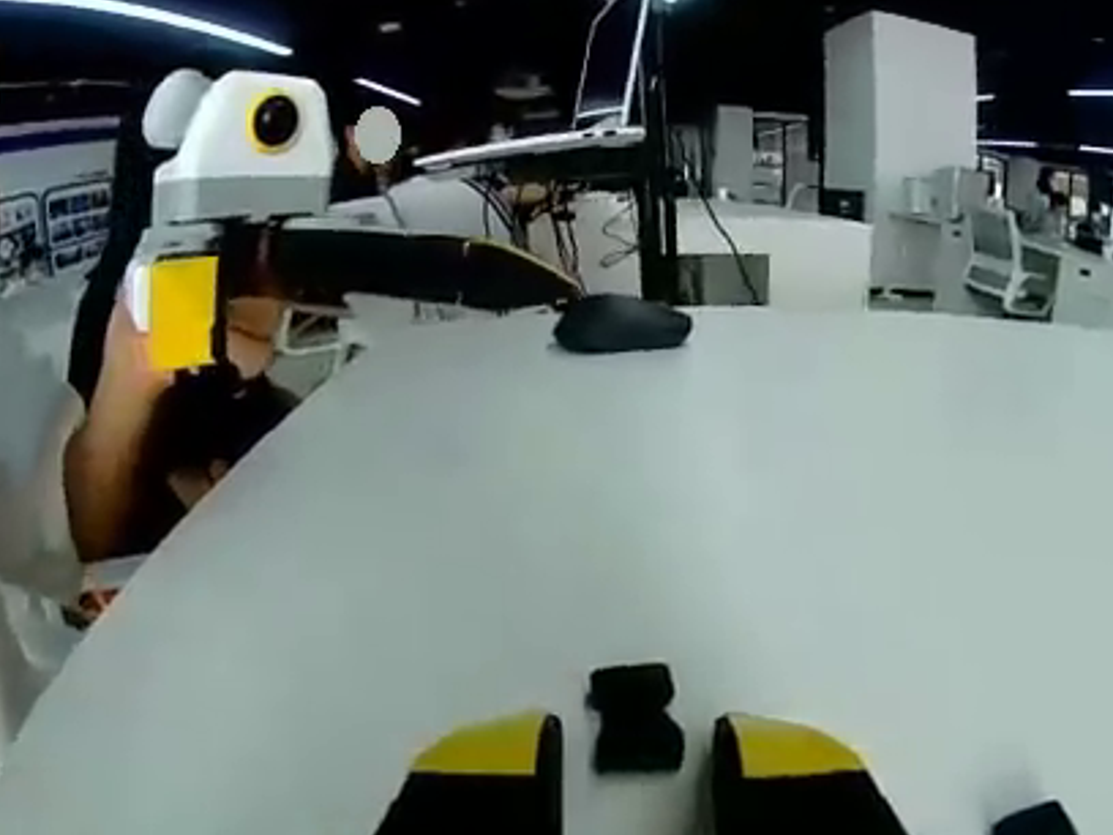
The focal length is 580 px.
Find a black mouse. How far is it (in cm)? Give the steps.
Pixel: (623, 323)
Edges: (557, 324), (691, 324)
Size in the image = 691 - 557 = 134 px
True size ≈ 9.9 cm
Distance = focal length × true size / size in the image = 580 × 9.9 / 134 = 42.9 cm
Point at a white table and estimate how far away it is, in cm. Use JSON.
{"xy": [999, 530], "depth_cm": 19.9}
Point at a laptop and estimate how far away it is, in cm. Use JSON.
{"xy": [612, 53], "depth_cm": 63.8}
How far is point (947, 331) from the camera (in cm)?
48.8
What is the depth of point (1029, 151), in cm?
392.4
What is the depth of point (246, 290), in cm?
19.6
